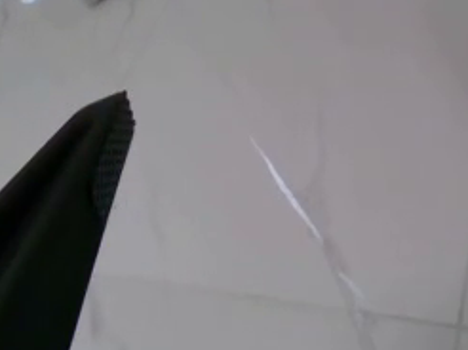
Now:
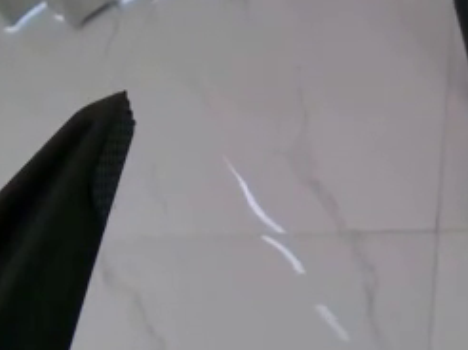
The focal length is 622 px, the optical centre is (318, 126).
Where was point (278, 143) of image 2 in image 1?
[290, 181]
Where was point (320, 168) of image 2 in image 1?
[333, 220]
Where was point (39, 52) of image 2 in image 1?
[51, 30]
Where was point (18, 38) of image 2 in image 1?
[33, 11]
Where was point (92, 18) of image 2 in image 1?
out of view
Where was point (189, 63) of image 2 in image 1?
[203, 65]
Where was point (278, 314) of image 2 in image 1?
out of view
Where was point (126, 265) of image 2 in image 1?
[117, 306]
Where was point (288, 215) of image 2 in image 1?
[292, 275]
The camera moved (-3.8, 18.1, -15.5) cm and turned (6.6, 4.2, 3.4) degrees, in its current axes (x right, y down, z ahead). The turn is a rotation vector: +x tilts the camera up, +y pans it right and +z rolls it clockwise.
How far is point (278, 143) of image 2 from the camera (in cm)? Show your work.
Same point in image 1: (290, 181)
Lens distortion: small
Corrected for the turn = (290, 181) rotated by (-6.6, -4.2, -3.4) degrees = (249, 258)
Disparity in y = 258 - 143 = 115 px
Pixels from centre = 258 - 126 = 132 px
Depth = (focal length * move down - pixels from centre * move ahead) / disparity = (622 * 18.1 - 132 * (-15.5)) / 115 = (11258.2 - (-2046)) / 115 = 13304.2 / 115 = 115.7 cm
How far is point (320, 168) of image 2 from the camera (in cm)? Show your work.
Same point in image 1: (333, 220)
Lens distortion: small
Corrected for the turn = (333, 220) rotated by (-6.6, -4.2, -3.4) degrees = (295, 295)
Disparity in y = 295 - 168 = 127 px
Pixels from centre = 295 - 126 = 169 px
Depth = (focal length * move down - pixels from centre * move ahead) / disparity = (622 * 18.1 - 169 * (-15.5)) / 127 = (11258.2 - (-2619.5)) / 127 = 13877.7 / 127 = 109.3 cm
